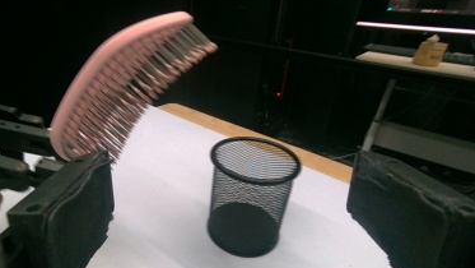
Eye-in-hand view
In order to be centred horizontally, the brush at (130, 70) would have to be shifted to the right.
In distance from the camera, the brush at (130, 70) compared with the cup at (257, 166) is closer.
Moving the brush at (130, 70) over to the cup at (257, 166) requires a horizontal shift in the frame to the right.
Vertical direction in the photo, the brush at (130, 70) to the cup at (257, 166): down.
